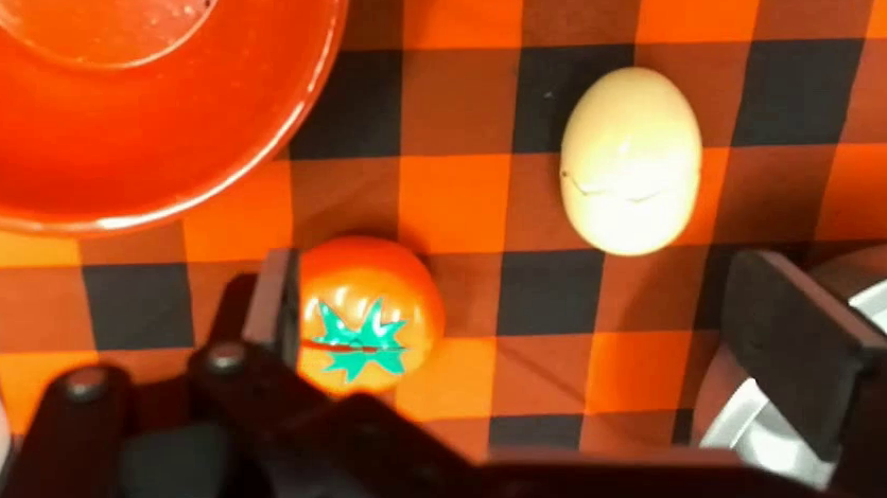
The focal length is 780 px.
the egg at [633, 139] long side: 6.4 cm.
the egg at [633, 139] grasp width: 4.5 cm.
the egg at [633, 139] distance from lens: 25.0 cm.
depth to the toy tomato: 26.6 cm.
